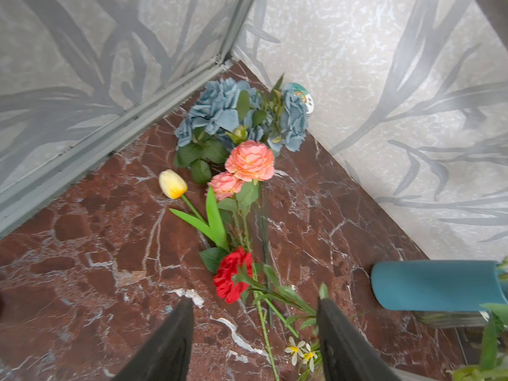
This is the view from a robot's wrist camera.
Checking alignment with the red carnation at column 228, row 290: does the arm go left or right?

Left

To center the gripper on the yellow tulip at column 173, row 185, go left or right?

Left

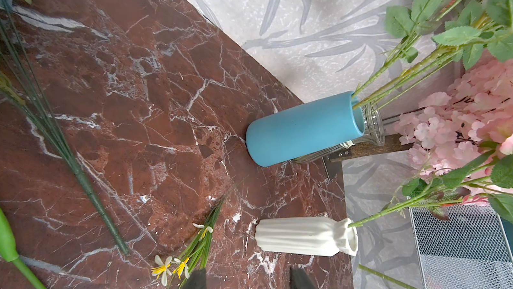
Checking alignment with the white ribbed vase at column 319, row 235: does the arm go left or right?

Right

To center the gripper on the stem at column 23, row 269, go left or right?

Left

